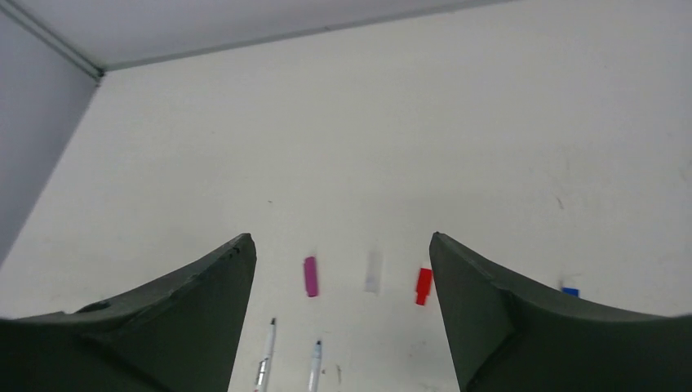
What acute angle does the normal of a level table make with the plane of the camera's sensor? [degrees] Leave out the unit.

58

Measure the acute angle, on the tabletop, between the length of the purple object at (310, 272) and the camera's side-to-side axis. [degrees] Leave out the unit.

88

